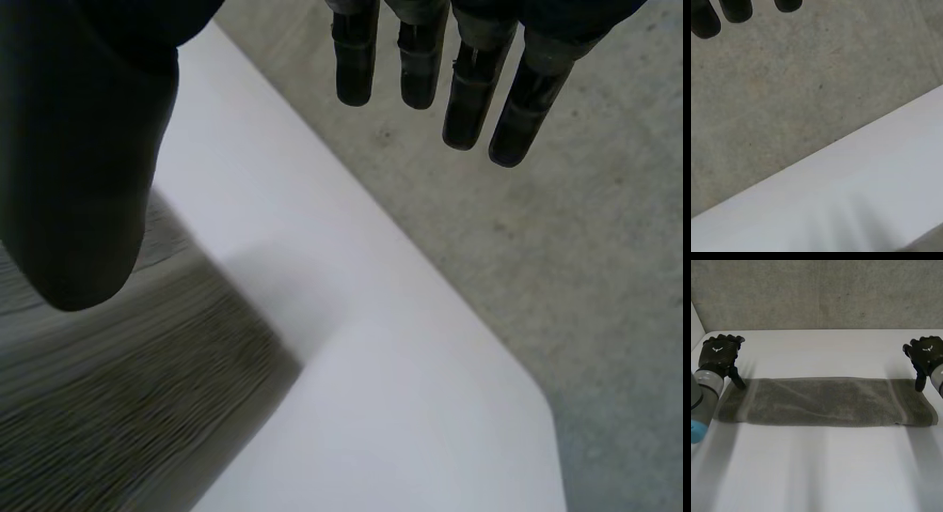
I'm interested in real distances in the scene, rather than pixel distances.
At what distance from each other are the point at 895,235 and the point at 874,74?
35.2cm

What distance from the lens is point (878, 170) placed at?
44.7 centimetres

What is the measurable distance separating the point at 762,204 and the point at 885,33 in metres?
0.351

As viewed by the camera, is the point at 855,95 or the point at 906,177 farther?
the point at 855,95

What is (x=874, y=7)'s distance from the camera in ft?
1.920

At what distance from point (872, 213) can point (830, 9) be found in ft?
1.190

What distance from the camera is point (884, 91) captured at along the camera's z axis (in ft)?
2.019

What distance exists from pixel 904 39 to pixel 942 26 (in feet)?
0.250

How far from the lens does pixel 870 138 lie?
559mm

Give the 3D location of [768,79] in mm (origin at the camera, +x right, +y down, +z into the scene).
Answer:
(-82, -79, 592)

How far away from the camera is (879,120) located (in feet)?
2.010

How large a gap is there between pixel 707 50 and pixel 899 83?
333mm

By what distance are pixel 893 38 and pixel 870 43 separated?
0.042 m

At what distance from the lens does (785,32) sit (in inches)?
22.81

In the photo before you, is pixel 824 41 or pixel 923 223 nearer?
pixel 923 223

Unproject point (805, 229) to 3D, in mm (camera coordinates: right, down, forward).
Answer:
(-13, 120, 402)

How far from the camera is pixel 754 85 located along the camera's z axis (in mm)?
592

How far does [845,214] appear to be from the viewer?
1.275 ft

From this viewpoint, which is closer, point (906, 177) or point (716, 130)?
point (906, 177)

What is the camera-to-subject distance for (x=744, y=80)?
23.16 inches

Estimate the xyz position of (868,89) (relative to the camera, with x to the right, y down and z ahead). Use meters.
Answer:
(0.093, -0.066, 0.612)
